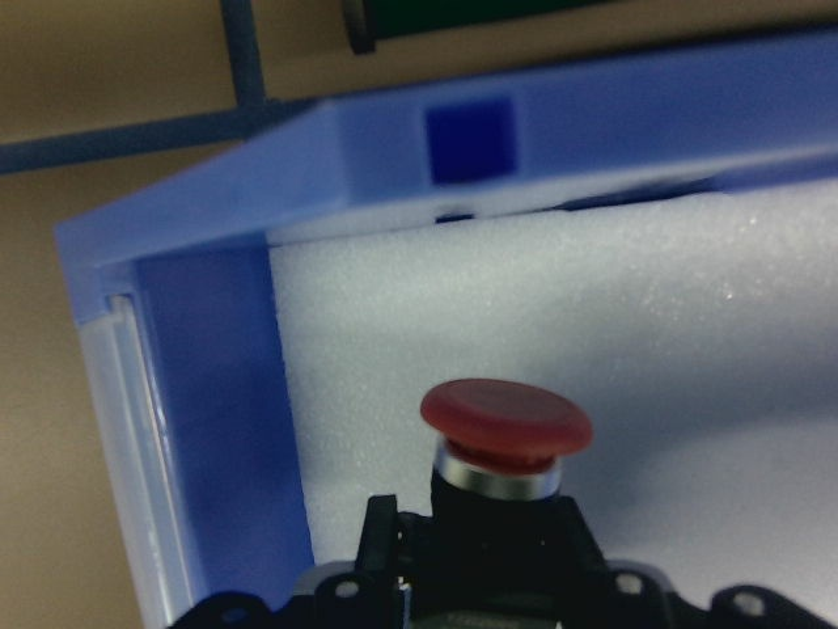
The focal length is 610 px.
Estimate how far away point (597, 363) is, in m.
0.183
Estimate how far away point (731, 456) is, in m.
0.187
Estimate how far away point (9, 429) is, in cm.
21.9
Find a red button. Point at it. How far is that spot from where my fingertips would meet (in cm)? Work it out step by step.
Where the fingertips would meet: at (469, 534), depth ≈ 16.0 cm
Red button: at (507, 426), depth ≈ 13.7 cm
Ahead = object depth − fingertip depth = 13.7 − 16.0 = -2.3 cm
Right of the fingertips ≈ 0.7 cm
Down from the fingertips ≈ -3.3 cm
Distance = √(ahead² + right² + down²) = √((-2.3)² + 0.7² + (-3.3)²) = 4.1 cm
